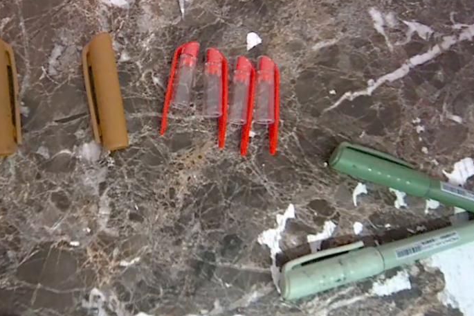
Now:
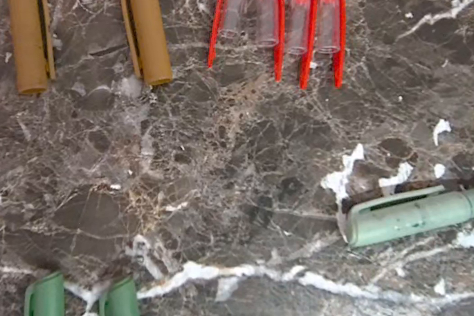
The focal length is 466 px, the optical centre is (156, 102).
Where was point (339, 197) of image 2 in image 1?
[273, 251]
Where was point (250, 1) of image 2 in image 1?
[198, 77]
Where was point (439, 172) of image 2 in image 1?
[357, 229]
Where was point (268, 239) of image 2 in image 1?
[211, 290]
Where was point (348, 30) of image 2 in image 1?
[281, 104]
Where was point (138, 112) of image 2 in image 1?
[97, 174]
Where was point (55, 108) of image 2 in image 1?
[21, 170]
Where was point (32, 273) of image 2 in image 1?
out of view
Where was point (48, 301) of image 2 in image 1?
out of view
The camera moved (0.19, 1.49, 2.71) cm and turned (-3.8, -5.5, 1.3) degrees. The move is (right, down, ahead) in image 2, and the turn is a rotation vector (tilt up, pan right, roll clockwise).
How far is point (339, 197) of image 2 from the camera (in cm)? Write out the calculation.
In image 1: (273, 251)
Lens distortion: small, but non-square pixels can throw off triangulation
Depth by eye: about 22.3 cm
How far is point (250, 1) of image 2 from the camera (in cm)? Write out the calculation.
In image 1: (198, 77)
Lens distortion: small, but non-square pixels can throw off triangulation
Depth by eye: about 23.2 cm
